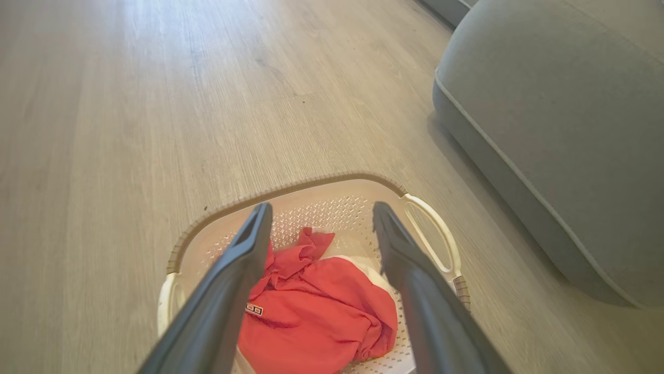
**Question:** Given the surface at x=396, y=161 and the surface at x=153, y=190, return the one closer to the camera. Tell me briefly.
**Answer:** I'd say the surface at x=153, y=190.

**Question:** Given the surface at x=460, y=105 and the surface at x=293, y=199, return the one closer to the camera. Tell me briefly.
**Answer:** I'd say the surface at x=293, y=199.

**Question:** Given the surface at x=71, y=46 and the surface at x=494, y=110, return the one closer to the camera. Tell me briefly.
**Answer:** I'd say the surface at x=494, y=110.

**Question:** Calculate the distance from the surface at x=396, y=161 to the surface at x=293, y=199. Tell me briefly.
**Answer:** About 32.4 centimeters.

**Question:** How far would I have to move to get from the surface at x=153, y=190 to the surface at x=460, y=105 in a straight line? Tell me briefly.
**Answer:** Straight line: 62.3 centimeters.

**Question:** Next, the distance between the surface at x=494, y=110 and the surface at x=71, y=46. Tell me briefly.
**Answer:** That's roughly 102.5 centimeters.

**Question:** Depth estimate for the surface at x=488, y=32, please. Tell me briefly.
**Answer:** That's 43.4 centimeters.

